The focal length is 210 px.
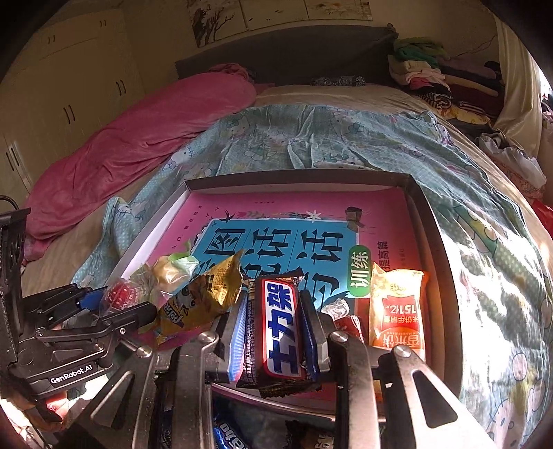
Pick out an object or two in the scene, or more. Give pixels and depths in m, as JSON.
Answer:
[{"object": "pink duvet", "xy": [131, 155], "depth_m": 0.474}, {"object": "chocolate bar", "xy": [280, 328], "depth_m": 0.094}]

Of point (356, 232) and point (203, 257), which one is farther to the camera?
point (203, 257)

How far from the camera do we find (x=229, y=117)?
538 mm

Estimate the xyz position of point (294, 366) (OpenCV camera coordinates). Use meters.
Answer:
(0.009, 0.053, 0.079)

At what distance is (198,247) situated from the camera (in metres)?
0.225

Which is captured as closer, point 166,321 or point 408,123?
point 166,321

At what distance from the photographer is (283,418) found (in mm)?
100

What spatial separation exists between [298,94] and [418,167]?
0.946m

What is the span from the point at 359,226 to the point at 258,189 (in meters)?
0.138

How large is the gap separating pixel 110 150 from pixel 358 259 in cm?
67.6

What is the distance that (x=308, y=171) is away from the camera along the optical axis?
0.778ft

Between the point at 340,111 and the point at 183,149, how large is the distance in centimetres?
39.8

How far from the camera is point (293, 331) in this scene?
9.4 cm

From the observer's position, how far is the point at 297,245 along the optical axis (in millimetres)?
196

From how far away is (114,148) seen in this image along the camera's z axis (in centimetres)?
44.6

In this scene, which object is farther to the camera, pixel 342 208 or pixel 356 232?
pixel 342 208

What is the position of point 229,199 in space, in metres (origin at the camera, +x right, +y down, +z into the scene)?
(-0.059, -0.057, 0.275)

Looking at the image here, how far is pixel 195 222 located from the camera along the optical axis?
0.837 feet
